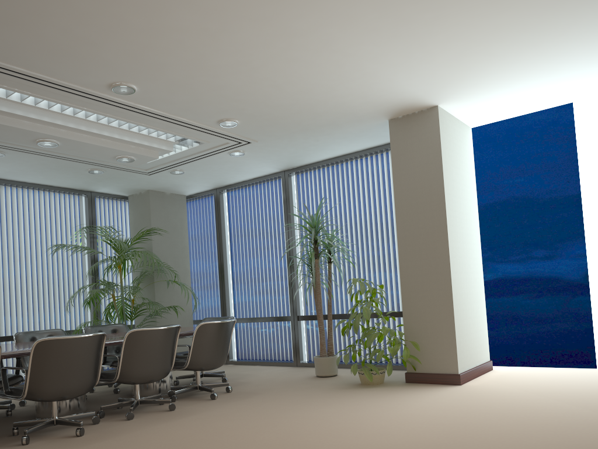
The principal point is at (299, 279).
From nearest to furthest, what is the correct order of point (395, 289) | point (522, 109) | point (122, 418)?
1. point (122, 418)
2. point (522, 109)
3. point (395, 289)

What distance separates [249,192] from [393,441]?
5.89 meters

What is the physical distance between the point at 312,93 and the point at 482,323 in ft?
11.1

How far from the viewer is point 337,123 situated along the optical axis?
6.01 metres

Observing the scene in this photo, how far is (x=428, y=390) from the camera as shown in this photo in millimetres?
5347

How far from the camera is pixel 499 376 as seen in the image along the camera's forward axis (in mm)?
5871

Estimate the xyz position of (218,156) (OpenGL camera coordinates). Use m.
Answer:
(-1.09, 1.67, -7.02)

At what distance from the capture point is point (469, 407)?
14.6 ft

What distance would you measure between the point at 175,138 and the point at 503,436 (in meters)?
4.88

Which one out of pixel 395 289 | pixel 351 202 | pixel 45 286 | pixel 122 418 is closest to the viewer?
pixel 122 418

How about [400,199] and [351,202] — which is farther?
[351,202]

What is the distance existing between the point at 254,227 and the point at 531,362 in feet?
84.7

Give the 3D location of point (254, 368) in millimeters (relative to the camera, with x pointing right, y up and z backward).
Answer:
(-703, -1393, -8101)

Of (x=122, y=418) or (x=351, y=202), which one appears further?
(x=351, y=202)

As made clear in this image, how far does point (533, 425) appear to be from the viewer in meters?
3.75

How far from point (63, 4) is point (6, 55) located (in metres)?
0.95

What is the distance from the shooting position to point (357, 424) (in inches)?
162

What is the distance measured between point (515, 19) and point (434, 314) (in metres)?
2.94

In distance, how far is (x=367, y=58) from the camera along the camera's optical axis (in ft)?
14.5

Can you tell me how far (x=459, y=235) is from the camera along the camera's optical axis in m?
5.87

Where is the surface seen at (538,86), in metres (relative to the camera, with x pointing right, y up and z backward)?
(2.46, 1.97, -5.29)

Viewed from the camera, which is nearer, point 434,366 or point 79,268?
point 434,366

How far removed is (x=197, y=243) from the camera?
945cm
